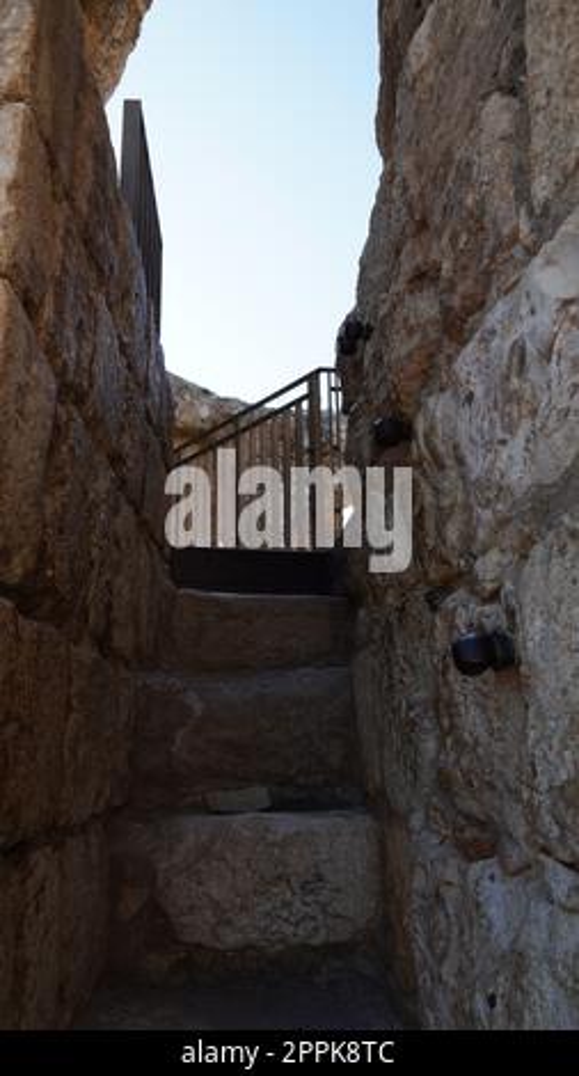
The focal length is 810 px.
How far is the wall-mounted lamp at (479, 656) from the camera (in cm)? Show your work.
Opposite edges: (451, 654), (515, 654)
True span ~ 9.5 cm
Span in pixels = 515 - 451 = 64 px
Depth = focal length * true span / span in pixels = 810 * 9.5 / 64 = 120.2 cm
